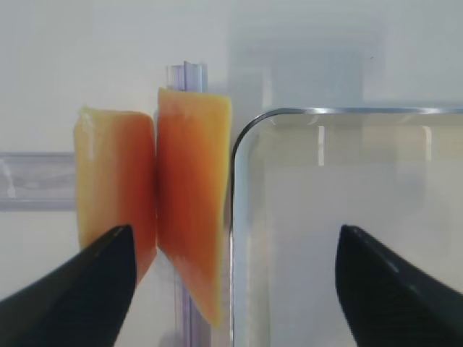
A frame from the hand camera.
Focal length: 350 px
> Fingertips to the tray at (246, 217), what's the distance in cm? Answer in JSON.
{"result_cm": 9.5}
